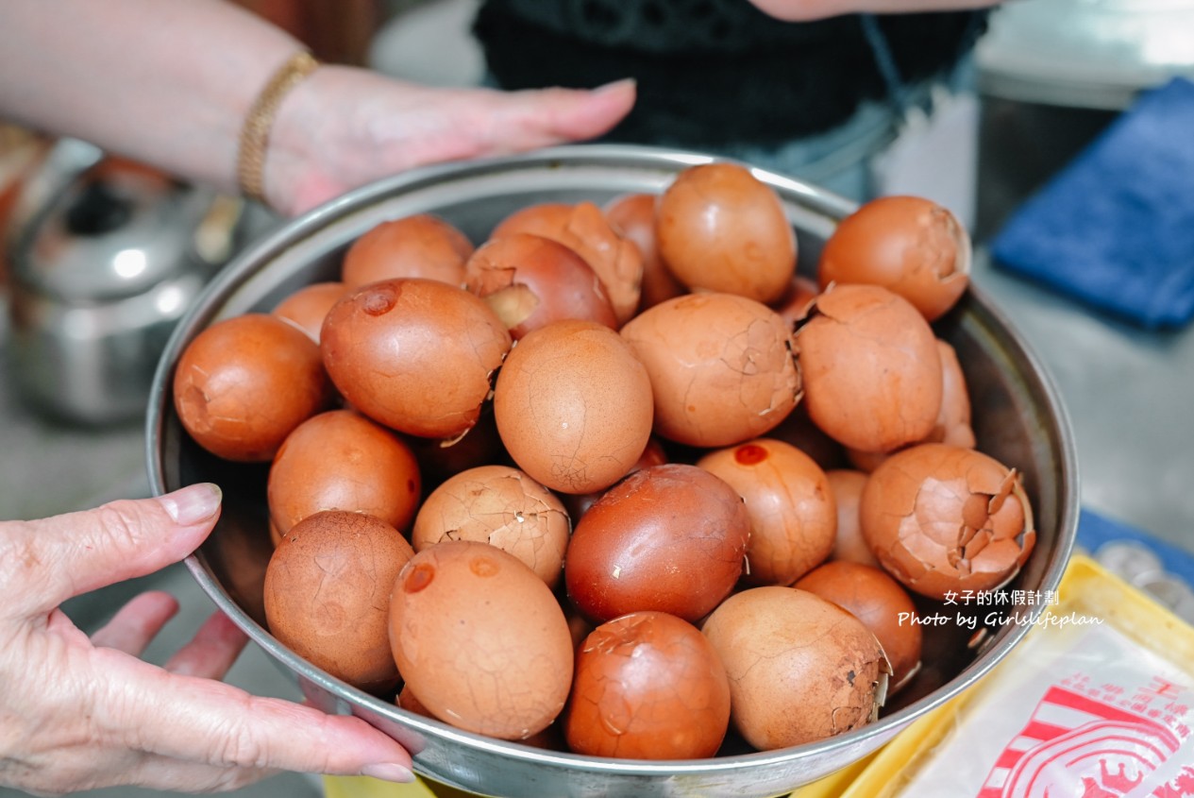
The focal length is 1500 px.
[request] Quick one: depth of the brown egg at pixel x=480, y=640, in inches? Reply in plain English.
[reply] The camera sees the brown egg at pixel x=480, y=640 at a depth of 14.8 inches.
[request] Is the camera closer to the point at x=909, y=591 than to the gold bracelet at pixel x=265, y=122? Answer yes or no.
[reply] yes
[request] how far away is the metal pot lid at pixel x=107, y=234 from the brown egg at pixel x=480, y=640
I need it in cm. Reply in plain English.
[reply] The estimated distance from the metal pot lid at pixel x=107, y=234 to the brown egg at pixel x=480, y=640 is 50.2 centimetres.
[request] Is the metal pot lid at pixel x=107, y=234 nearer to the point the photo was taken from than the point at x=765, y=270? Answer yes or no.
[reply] no
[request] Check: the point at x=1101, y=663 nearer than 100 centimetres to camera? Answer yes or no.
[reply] yes
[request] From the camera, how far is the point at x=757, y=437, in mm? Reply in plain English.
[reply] The distance between the lens and the point at x=757, y=437 is 462 millimetres.
